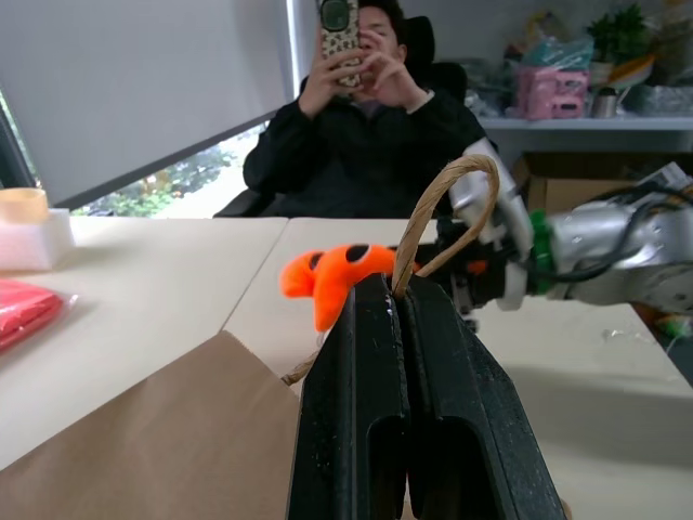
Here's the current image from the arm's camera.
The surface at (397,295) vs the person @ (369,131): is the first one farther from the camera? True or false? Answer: false
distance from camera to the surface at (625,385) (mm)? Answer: The depth is 333 mm.
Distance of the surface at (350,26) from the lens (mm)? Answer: Approximately 757 mm.
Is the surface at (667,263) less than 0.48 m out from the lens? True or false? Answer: true
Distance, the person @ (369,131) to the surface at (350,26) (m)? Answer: Looks like 0.220 m.
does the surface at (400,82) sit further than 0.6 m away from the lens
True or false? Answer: true
